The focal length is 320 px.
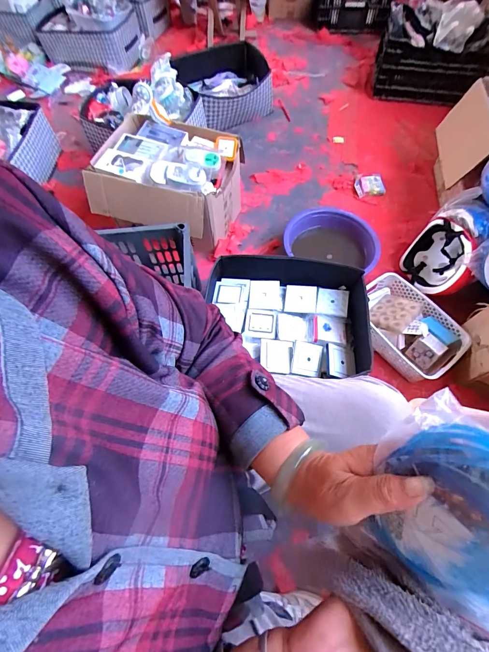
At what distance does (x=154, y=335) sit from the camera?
0.270 m

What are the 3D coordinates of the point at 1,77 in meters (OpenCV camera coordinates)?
(-1.374, -1.406, 1.821)

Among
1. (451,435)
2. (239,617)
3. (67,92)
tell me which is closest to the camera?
(451,435)

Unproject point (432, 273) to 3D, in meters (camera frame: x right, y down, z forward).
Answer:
(0.611, -0.172, 1.046)

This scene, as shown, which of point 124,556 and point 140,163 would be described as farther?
point 140,163

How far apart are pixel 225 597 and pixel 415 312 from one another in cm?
83.8

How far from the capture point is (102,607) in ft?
0.616

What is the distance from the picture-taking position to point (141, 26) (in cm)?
202.9

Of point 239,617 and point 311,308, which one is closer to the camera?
point 239,617

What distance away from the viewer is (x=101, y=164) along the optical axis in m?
0.945

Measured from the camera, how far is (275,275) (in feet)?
3.034

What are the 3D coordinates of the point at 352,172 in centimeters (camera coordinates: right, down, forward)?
(43.4, -62.1, 129.9)

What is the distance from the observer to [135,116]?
1089 mm

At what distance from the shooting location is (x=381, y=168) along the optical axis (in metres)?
1.297

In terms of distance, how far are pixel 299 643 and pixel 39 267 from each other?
1.032 feet

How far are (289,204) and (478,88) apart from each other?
678 millimetres

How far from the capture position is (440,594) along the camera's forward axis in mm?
232

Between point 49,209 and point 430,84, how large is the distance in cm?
187.2

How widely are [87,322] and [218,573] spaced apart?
22.7cm

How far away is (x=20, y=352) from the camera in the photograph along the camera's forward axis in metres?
0.167

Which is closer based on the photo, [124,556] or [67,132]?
[124,556]

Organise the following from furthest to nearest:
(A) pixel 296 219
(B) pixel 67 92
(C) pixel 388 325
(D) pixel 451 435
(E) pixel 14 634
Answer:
(B) pixel 67 92
(A) pixel 296 219
(C) pixel 388 325
(D) pixel 451 435
(E) pixel 14 634

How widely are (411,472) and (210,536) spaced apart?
173mm
